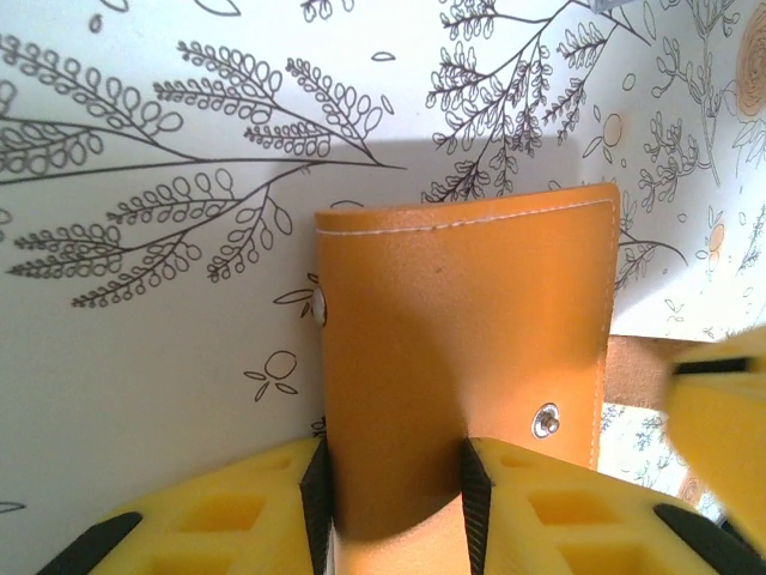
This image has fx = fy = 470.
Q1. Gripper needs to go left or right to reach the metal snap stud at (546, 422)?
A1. Right, that's it.

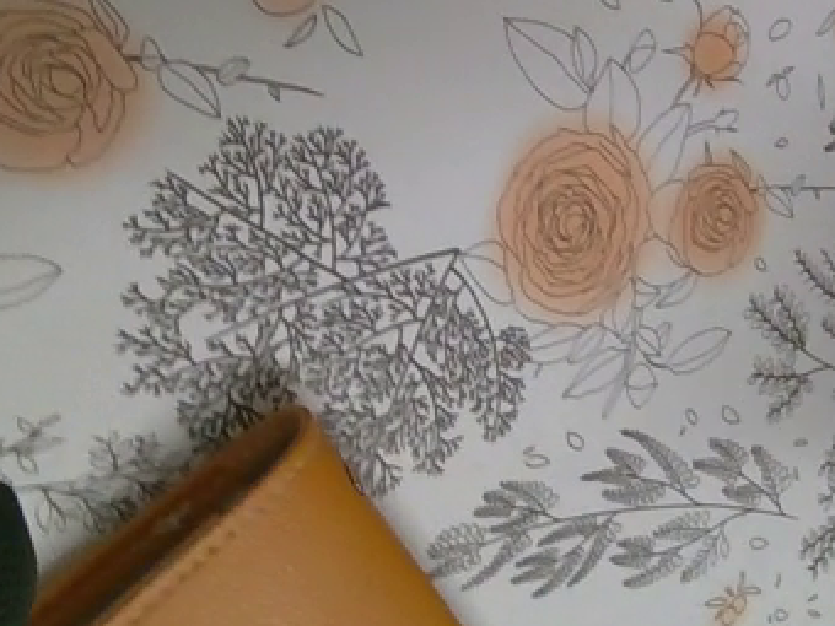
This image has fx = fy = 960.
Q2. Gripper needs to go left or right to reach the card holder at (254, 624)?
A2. Left, that's it.

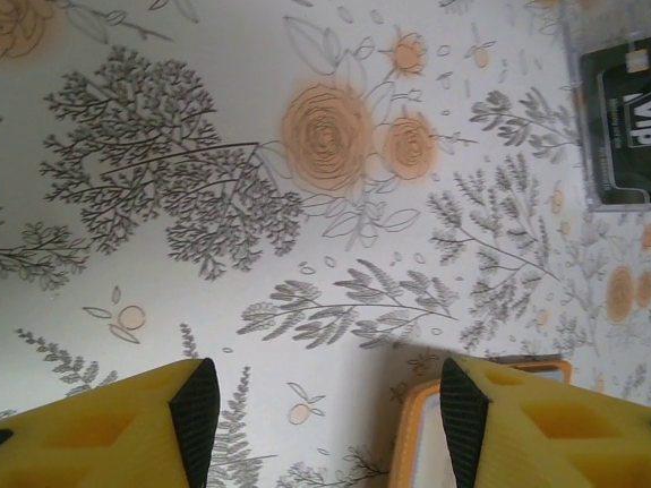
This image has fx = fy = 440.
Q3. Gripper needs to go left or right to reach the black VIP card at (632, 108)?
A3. Right, that's it.

